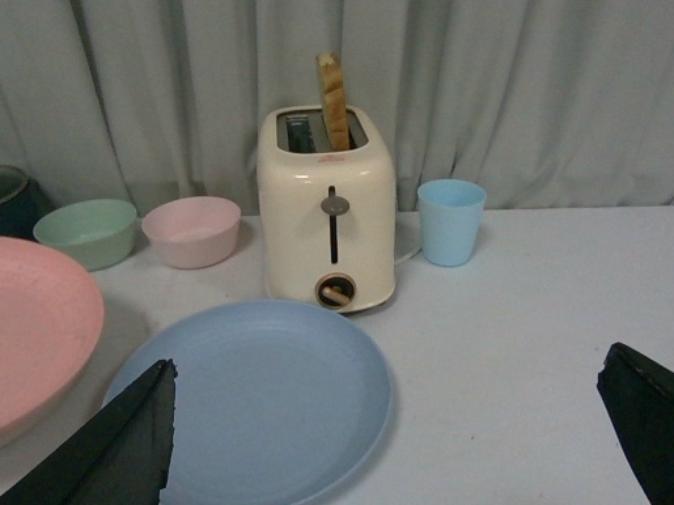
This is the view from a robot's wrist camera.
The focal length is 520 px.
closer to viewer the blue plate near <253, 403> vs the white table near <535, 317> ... the blue plate
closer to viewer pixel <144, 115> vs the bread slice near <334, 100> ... the bread slice near <334, 100>
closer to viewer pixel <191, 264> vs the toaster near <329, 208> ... the toaster near <329, 208>
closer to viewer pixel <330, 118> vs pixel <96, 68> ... pixel <330, 118>
